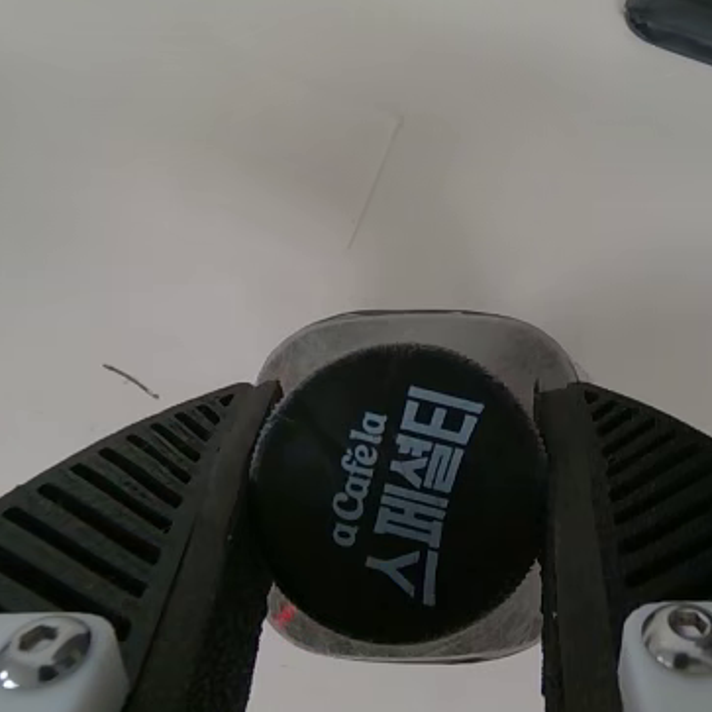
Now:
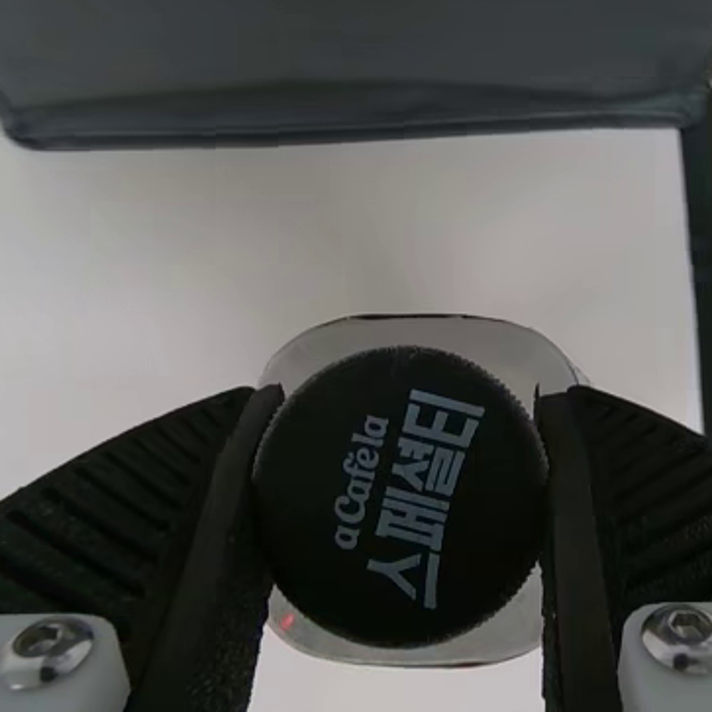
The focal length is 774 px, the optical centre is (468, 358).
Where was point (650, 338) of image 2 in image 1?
out of view
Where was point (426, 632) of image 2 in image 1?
on the gripper
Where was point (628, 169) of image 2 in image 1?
out of view
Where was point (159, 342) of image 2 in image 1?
out of view
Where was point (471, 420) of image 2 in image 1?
moved
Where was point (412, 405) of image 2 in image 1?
moved
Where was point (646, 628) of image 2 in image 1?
on the gripper
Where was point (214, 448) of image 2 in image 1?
on the gripper
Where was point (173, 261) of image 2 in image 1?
out of view
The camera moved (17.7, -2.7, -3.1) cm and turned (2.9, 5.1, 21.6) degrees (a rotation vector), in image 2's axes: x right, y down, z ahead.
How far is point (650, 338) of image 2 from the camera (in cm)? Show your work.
Match in image 1: out of view, so can't triangulate
Depth by eye ≈ 31.6 cm
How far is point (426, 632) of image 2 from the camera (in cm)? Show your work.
Match in image 1: it moves with the camera, so can't triangulate
Depth by eye ≈ 9.1 cm
